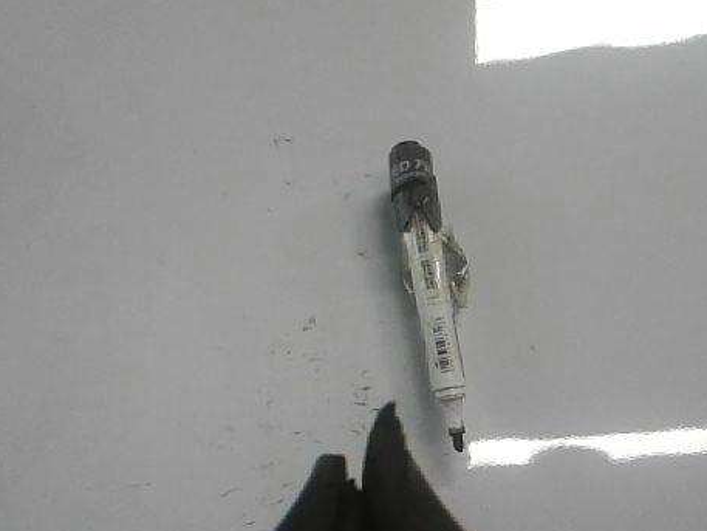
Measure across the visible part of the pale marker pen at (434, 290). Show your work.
Real size ≈ 13.5 cm
Edge pixels: (410, 142), (460, 450)
Size in pixels = √((460 − 410)² + (450 − 142)²) = 312 px
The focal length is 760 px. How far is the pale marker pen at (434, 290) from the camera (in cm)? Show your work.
Distance = focal length × real size / size in pixels = 760 × 13.5 / 312 = 32.9 cm
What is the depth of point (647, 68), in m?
0.359
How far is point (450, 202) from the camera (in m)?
0.355
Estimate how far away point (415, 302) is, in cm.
32.7
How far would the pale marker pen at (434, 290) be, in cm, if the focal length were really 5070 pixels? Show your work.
Distance = focal length × real size / size in pixels = 5070 × 13.5 / 312 = 219.4 cm
